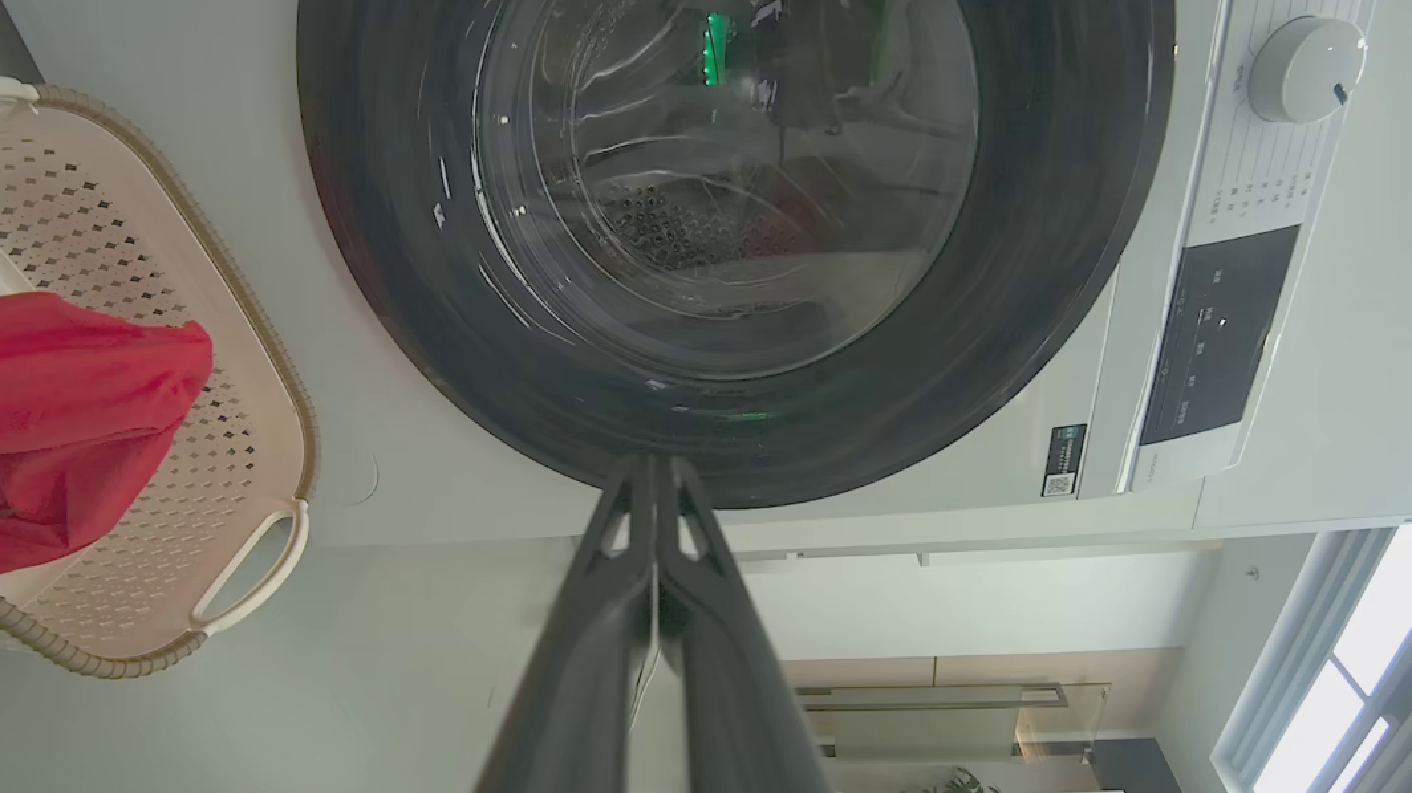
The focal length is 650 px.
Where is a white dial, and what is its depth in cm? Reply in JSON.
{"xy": [1310, 59], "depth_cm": 30.6}
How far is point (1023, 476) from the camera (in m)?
0.433
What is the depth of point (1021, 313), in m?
0.350
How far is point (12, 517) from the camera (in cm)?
29.9
